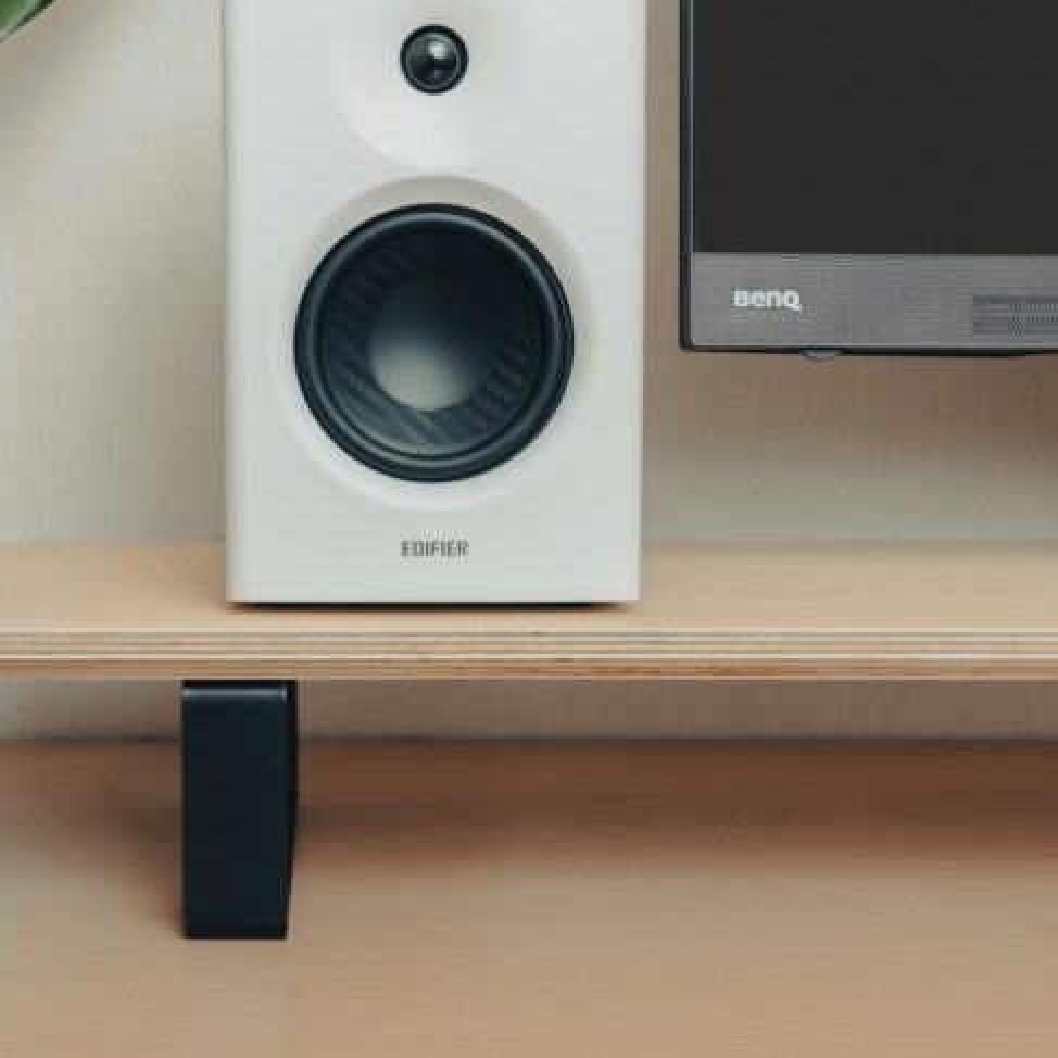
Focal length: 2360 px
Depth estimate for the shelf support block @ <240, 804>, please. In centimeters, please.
77.4
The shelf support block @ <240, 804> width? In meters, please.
0.037
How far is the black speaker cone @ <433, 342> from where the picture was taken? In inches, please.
32.2
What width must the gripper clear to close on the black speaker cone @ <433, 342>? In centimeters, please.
9.5
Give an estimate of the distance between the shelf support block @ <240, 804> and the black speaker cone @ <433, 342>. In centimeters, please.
17.2
